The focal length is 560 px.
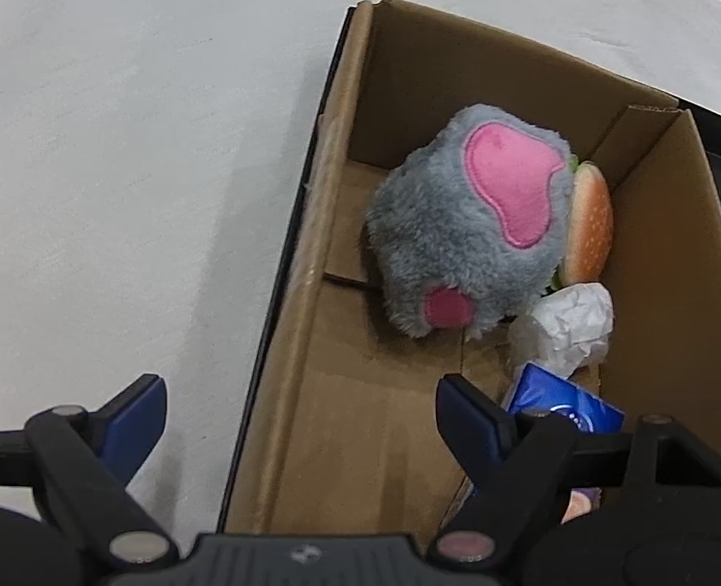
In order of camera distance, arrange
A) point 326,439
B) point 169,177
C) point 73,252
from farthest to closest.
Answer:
1. point 169,177
2. point 73,252
3. point 326,439

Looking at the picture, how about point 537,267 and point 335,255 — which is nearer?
point 537,267

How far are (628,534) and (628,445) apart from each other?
37 mm

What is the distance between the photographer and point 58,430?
0.086 metres

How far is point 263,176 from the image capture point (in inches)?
11.14

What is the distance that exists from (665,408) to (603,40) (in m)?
0.360

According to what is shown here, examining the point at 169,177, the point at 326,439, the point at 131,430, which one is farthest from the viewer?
the point at 169,177

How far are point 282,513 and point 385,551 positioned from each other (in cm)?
14.7

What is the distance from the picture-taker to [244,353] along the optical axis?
0.236m

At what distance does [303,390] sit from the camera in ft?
0.722

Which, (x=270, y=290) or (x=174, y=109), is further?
(x=174, y=109)

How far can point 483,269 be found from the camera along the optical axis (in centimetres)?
19.4

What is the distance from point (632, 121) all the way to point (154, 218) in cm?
23.5

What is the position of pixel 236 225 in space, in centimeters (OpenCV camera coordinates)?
(-6.0, -3.2, 26.6)

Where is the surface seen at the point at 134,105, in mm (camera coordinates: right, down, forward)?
(-130, -108, 292)

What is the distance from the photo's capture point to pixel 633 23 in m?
0.454

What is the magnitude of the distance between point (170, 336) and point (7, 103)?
193 millimetres

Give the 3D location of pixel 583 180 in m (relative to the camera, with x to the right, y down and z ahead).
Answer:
(0.101, -0.048, 0.234)

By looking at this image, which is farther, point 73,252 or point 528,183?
point 73,252

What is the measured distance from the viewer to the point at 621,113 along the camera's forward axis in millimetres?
228

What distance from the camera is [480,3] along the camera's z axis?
41.1 centimetres

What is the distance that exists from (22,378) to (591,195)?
264 millimetres

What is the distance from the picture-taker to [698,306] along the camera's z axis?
0.193m
